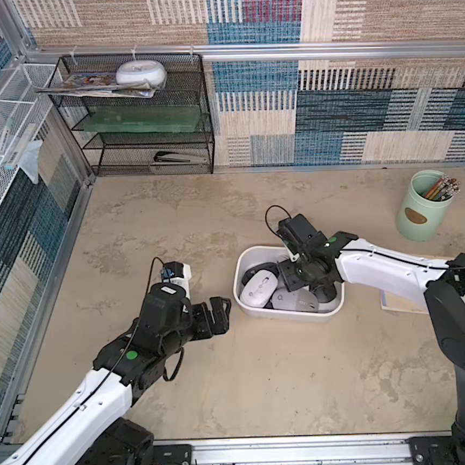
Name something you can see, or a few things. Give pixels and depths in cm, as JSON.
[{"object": "black stapler bottom shelf", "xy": [175, 157], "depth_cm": 110.5}, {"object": "bundle of pencils", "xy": [445, 188], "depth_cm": 93.9}, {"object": "black wire shelf rack", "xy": [116, 141], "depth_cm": 117.1}]
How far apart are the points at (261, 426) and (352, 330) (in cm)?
27.9
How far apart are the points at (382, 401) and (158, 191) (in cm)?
78.4
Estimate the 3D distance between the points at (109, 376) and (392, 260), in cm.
42.6
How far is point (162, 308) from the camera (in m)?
0.610
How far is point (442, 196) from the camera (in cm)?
93.2
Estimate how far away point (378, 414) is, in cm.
81.2
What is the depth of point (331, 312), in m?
0.878
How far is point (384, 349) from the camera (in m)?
0.890
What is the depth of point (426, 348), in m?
0.896
